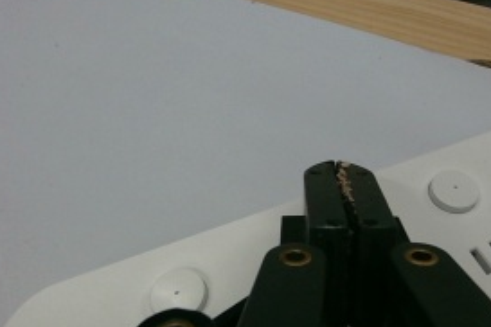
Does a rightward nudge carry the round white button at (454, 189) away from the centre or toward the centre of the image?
Away from the centre.
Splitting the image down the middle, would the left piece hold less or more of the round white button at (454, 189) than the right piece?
Less.
